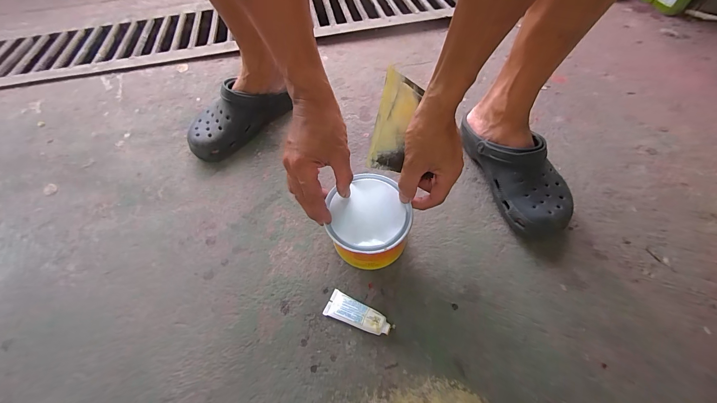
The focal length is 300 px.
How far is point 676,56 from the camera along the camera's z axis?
2.448ft

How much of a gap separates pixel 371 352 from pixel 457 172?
26.8 centimetres

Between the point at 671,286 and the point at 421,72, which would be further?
the point at 421,72

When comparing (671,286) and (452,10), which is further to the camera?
(452,10)

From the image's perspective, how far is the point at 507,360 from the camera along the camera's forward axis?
1.319ft

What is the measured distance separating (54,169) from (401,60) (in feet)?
2.571

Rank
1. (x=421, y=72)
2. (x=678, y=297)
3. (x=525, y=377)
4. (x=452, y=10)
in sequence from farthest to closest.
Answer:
(x=452, y=10), (x=421, y=72), (x=678, y=297), (x=525, y=377)

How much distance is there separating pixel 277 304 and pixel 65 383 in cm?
30.2

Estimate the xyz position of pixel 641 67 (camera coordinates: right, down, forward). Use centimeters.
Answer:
(67.3, -31.8, 71.8)

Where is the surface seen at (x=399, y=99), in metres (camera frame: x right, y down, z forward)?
(0.055, -0.139, 0.410)

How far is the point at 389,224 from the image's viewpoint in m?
0.415

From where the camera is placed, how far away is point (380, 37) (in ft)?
2.631

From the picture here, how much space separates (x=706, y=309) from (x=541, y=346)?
24.5 centimetres

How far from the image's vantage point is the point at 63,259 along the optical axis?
509 mm

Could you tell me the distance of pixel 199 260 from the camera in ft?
1.616

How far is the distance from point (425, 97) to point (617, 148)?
1.581 feet

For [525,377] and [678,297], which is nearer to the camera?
[525,377]

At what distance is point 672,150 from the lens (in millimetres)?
571

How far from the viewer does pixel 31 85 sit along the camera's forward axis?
2.491ft

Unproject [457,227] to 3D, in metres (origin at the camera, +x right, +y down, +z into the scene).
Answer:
(0.165, 0.043, 0.506)

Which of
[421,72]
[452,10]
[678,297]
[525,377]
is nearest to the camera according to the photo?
[525,377]

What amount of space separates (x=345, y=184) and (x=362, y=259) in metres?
0.114

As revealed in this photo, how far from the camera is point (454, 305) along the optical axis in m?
0.441
